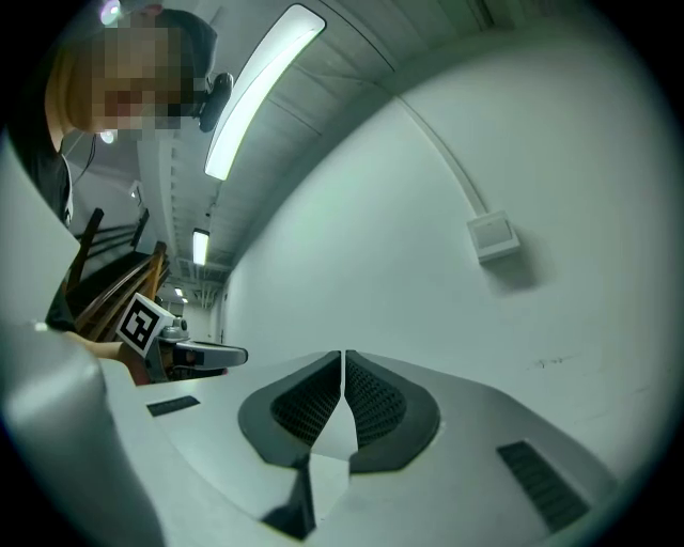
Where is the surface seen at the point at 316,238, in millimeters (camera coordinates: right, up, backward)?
(-113, 157, -734)

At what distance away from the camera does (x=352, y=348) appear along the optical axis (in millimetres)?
473

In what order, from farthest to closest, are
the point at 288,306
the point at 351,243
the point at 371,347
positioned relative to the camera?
the point at 288,306 → the point at 351,243 → the point at 371,347

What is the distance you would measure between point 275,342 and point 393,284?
783 millimetres

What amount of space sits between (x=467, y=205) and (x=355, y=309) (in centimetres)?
41.7

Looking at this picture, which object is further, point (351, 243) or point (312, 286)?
point (312, 286)

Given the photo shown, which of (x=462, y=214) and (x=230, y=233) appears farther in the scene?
(x=230, y=233)

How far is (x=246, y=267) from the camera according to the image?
172.0 centimetres

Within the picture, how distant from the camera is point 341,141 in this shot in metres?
0.778

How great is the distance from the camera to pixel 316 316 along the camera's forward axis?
62.4 centimetres

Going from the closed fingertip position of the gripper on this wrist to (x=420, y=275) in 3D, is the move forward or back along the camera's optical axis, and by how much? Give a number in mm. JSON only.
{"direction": "forward", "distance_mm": 264}

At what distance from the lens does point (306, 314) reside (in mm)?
680

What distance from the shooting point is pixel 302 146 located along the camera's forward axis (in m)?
1.134

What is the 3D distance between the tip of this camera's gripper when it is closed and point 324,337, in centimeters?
50.2

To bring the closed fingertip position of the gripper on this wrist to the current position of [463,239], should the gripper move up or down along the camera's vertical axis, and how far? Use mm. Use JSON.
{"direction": "up", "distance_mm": 126}

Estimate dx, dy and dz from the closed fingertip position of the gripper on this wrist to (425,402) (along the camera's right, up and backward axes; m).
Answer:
(0.040, 0.002, 0.058)

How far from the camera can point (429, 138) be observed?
396 millimetres

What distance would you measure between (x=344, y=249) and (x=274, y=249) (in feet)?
2.450

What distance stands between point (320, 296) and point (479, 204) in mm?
586

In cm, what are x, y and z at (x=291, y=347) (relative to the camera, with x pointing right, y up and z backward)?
(-24.3, -36.5, -72.3)

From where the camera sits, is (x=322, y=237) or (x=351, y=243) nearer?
(x=351, y=243)

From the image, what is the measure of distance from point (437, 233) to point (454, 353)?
0.276 meters

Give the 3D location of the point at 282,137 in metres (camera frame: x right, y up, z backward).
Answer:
(-0.467, 1.080, -1.023)

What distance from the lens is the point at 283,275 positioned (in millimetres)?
919

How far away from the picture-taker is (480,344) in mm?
246

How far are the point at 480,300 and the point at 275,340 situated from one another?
955mm

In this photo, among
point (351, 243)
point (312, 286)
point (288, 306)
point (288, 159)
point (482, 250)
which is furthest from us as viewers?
point (288, 159)
